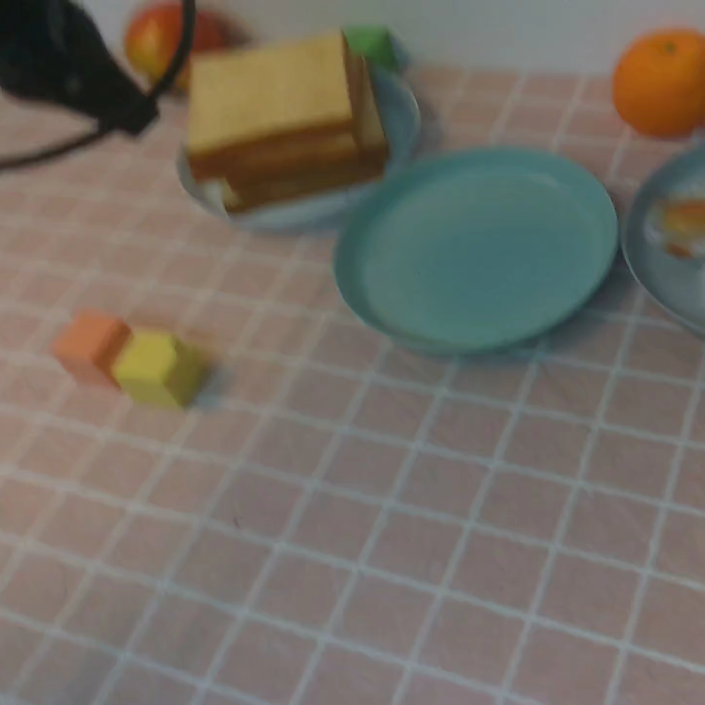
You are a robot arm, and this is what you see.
### Which way must the mint-green plate near x=476, y=248 move to reach the top slice near x=276, y=91, left or right?
1. right
2. left
2. left

### Considering the gripper fingers open to 400 mm, is the mint-green plate near x=476, y=248 too wide to fit between them?
1. Yes
2. No
2. No

### In camera terms, the target is the orange near x=672, y=79: what left/right, up/down and forward/back move should the top slice near x=276, y=91 make to get there?
1. 269 mm right, then 5 mm up, then 9 mm back
2. 269 mm left, then 5 mm up, then 9 mm back
1. 269 mm right, then 5 mm up, then 9 mm back

### Vertical direction only, in the image: which way is the mint-green plate near x=476, y=248 from the top slice near x=276, y=91, up or down?
1. up
2. down
2. down

